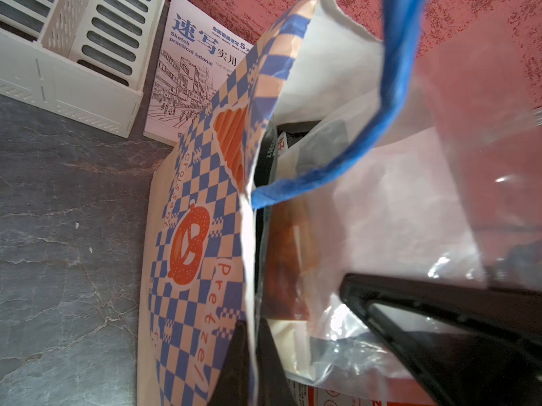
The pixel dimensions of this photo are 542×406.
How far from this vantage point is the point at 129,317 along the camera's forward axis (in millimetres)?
242

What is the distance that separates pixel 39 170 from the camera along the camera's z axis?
0.715ft

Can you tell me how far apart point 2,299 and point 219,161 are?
23.3cm

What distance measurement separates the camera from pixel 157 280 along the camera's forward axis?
181mm

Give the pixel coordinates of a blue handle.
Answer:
(369, 140)

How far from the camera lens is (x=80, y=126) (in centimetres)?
25.0

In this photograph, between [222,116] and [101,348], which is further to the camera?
[101,348]

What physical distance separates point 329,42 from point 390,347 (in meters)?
0.162

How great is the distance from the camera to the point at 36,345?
0.192 metres

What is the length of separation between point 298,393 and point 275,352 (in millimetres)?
187

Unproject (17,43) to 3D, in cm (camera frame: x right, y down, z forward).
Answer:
(-20.4, -12.0, 16.5)

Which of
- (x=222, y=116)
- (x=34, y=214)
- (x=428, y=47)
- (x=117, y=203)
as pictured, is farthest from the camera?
(x=428, y=47)

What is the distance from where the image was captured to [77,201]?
23.3cm

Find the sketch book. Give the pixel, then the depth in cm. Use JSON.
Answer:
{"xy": [182, 81], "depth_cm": 34.7}

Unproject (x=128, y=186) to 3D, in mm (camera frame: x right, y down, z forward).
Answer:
(-178, -19, 270)

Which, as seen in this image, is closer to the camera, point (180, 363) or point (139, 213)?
point (180, 363)

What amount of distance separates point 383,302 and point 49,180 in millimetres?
316

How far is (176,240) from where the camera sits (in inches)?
6.74

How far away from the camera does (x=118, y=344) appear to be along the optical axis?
231mm
